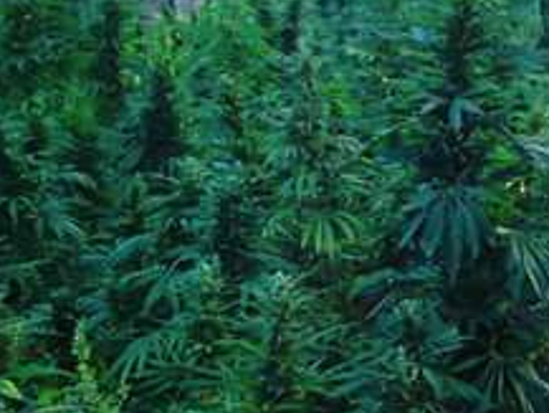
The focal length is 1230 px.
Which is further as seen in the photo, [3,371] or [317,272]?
[317,272]

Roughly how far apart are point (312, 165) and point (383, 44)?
59 centimetres

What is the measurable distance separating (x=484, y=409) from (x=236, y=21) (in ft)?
10.8

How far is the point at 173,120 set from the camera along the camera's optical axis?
4.79 meters

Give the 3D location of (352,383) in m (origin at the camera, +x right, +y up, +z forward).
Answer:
(0.19, -0.42, 2.93)

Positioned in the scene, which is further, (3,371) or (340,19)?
(340,19)

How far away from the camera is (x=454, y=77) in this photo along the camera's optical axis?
332cm

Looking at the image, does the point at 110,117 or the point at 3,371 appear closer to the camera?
the point at 3,371

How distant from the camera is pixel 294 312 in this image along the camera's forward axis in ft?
9.48

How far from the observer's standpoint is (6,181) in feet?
14.3

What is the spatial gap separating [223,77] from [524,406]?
7.35 feet

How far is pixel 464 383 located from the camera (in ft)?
10.1

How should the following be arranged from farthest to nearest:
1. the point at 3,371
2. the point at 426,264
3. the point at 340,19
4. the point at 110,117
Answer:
the point at 340,19
the point at 110,117
the point at 426,264
the point at 3,371

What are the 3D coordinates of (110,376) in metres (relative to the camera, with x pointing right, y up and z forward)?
(-0.42, -0.45, 3.36)

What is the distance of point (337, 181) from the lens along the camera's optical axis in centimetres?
351

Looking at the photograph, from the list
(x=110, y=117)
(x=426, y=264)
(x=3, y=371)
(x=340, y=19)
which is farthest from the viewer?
(x=340, y=19)

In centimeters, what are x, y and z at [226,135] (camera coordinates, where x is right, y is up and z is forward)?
(-16, 25, 449)

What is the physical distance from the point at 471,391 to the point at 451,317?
1.04 ft

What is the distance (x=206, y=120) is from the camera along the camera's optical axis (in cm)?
479

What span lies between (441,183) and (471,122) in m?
0.19

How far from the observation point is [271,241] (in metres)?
3.68

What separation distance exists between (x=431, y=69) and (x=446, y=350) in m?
0.81

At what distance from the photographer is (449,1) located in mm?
3445
